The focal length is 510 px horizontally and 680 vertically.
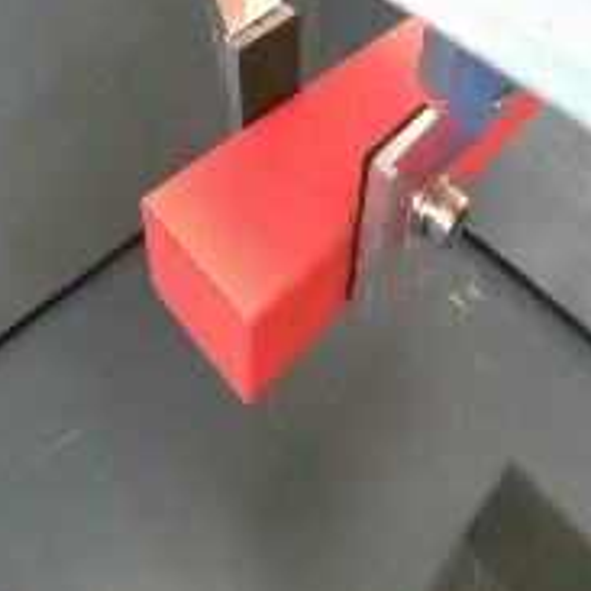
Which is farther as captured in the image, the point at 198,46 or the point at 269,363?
the point at 198,46

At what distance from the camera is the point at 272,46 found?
0.142 meters

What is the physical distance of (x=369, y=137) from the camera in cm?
14.5

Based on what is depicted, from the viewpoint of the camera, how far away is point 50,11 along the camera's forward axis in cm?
31.1

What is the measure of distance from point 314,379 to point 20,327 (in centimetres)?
18.6

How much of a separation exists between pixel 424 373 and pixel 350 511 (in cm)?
8.6

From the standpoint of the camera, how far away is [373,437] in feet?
0.957

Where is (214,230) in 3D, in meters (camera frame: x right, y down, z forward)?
(-0.019, -0.012, 0.122)

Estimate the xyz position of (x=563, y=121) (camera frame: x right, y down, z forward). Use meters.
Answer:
(0.179, -0.087, 0.344)

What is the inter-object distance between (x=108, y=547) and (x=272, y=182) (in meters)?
0.191

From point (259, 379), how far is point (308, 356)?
19.7 cm

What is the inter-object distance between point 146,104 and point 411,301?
206mm

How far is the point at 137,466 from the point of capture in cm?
27.4

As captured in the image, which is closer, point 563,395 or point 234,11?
point 234,11

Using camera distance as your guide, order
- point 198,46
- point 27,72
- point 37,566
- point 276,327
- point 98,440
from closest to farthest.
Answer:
point 276,327, point 37,566, point 98,440, point 27,72, point 198,46

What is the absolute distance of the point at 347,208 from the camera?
0.128m

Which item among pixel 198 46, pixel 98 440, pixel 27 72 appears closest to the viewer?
pixel 98 440

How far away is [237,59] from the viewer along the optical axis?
0.136 meters

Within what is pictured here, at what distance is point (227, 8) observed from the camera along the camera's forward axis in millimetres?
134

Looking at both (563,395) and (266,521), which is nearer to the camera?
(266,521)

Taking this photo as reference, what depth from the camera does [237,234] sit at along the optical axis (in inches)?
4.81

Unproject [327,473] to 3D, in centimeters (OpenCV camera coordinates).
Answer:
(1.8, 7.4, 27.9)
